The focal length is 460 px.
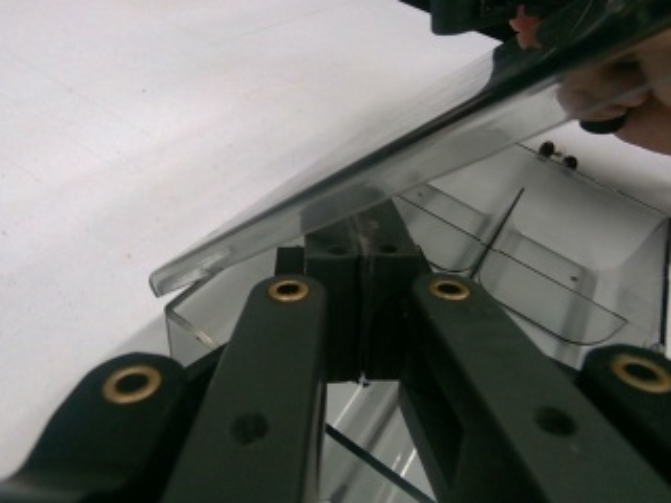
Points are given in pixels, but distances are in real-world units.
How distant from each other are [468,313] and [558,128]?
13.99 inches

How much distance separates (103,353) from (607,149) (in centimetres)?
37.5

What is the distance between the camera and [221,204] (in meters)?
0.214

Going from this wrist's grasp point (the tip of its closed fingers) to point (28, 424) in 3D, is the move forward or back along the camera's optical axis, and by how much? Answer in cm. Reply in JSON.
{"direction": "forward", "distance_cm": 2.0}

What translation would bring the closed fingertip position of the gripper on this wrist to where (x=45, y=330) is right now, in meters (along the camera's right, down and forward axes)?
(-0.099, 0.031, 0.042)

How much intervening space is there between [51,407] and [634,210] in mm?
252

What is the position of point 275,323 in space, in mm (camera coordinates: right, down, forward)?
(-9, 11, 69)

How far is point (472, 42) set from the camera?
0.482 metres

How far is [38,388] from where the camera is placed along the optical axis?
0.136 m

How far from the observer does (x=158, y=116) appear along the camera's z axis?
10.02 inches

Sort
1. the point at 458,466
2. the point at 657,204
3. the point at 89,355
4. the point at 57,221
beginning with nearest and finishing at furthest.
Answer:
the point at 458,466, the point at 89,355, the point at 57,221, the point at 657,204

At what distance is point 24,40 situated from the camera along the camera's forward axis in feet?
0.919

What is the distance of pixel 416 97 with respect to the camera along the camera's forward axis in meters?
0.352

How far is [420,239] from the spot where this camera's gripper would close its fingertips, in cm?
12.7

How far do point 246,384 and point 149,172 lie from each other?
0.617 feet

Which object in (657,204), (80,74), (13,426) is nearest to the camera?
(13,426)

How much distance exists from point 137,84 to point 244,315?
25.5cm

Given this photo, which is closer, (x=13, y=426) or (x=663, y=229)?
(x=13, y=426)

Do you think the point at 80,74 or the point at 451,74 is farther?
the point at 451,74

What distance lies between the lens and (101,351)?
0.149 meters

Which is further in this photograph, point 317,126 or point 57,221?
point 317,126

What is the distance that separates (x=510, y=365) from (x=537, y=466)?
0.016 m

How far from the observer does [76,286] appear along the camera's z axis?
0.165 m

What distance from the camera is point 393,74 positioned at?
0.374m

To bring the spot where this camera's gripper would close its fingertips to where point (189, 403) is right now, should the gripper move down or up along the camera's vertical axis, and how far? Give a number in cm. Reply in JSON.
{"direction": "down", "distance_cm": 2.5}

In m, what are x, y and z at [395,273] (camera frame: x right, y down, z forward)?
(0.011, 0.004, 0.086)

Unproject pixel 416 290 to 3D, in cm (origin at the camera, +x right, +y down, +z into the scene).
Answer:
(1.4, 0.7, 8.0)
